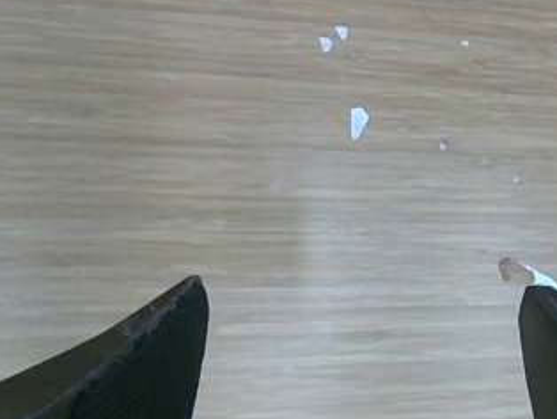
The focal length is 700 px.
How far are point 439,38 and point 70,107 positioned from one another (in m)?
0.182

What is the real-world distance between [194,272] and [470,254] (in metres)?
0.142

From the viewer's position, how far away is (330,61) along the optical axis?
347mm

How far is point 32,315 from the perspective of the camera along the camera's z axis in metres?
0.338

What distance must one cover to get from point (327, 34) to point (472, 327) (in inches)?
6.66

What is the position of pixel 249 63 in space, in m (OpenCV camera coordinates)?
(-0.013, -0.071, 0.343)

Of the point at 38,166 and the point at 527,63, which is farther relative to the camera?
the point at 527,63

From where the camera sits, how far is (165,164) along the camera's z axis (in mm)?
341

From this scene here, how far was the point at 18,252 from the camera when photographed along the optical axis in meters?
0.336

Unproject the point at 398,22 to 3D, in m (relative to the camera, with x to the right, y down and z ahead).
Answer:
(0.061, -0.095, 0.350)

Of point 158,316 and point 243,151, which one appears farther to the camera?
point 243,151

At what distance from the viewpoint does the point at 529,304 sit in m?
0.136

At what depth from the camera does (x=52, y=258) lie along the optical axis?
338 mm

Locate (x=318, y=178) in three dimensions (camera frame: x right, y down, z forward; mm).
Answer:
(20, -15, 349)

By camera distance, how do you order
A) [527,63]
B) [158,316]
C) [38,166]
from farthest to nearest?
[527,63]
[38,166]
[158,316]

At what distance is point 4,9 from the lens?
0.332m

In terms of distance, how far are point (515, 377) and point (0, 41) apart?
0.992ft

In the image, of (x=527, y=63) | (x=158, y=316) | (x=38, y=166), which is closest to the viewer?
(x=158, y=316)

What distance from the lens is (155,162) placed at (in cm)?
34.1

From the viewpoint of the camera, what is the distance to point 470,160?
356mm

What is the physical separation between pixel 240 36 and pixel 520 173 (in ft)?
0.528

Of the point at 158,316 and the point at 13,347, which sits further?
the point at 13,347
